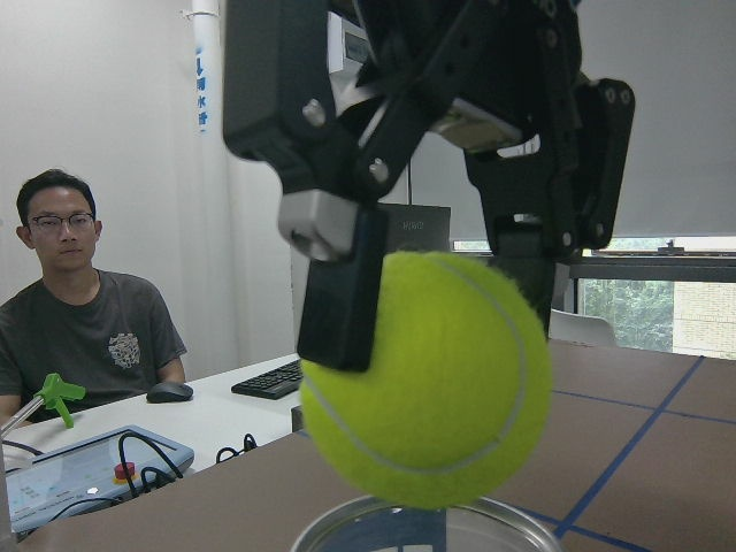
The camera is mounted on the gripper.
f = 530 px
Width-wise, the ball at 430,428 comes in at 7 cm.
